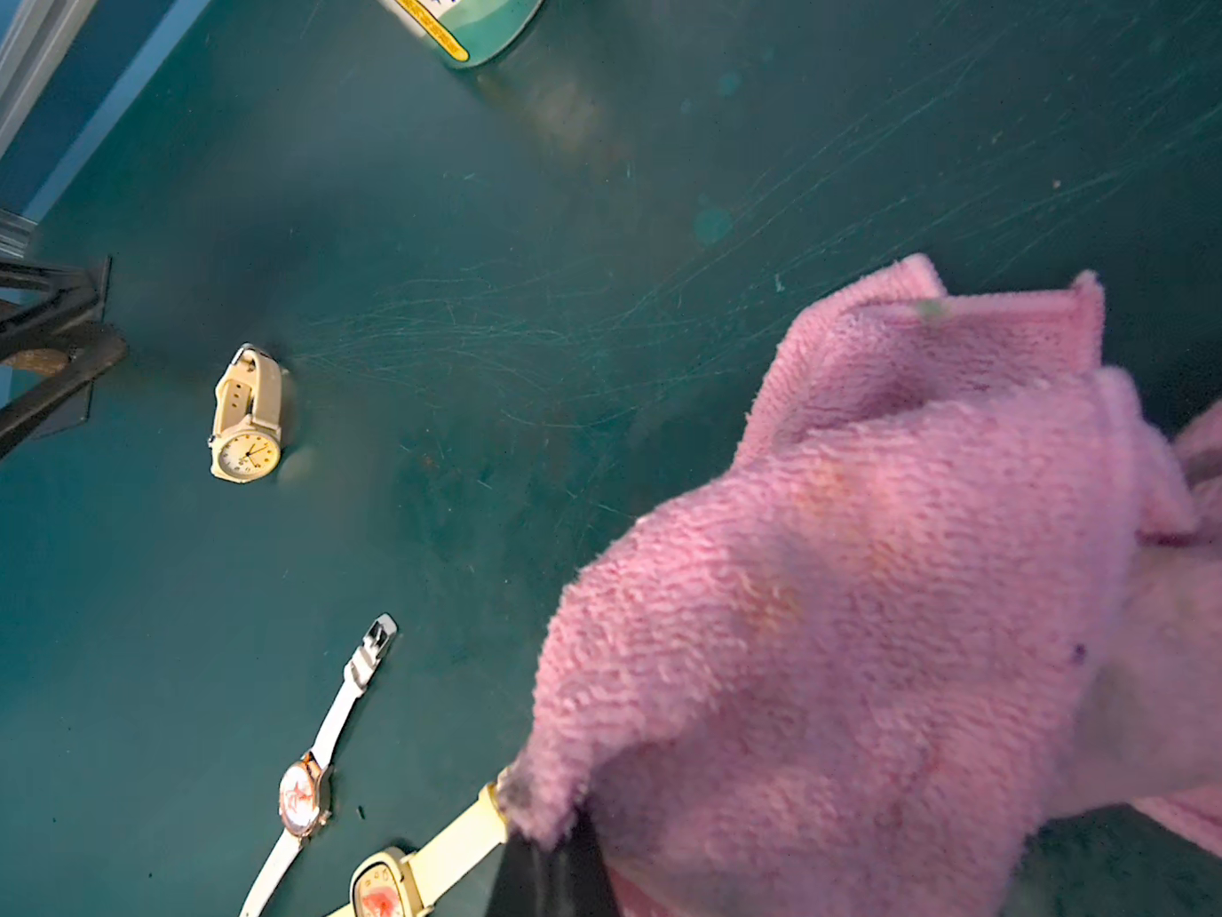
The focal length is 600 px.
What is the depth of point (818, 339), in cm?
16.1
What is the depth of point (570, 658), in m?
0.088
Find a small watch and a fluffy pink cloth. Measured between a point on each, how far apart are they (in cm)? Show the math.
Small watch: pixel (245, 442), depth ≈ 31.7 cm
Fluffy pink cloth: pixel (932, 557), depth ≈ 9.2 cm
Gap across the image ≈ 21.9 cm
Depth gap = 31.7 - 9.2 = 22.5 cm
Total distance = √(gap across the image² + depth gap²) = √(21.9² + 22.5²) = 31.4 cm
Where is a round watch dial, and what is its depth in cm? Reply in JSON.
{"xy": [381, 916], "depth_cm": 23.0}
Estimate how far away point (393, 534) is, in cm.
27.0
